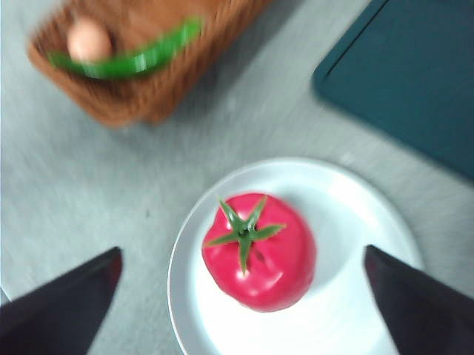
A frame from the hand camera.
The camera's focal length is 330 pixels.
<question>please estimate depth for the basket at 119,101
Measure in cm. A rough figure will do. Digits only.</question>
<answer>34</answer>
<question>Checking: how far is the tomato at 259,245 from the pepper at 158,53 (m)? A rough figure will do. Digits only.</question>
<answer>0.22</answer>
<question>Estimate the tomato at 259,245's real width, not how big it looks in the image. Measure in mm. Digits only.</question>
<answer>77</answer>
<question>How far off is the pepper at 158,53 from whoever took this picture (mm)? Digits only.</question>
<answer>332</answer>
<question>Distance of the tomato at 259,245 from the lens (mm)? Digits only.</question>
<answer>213</answer>
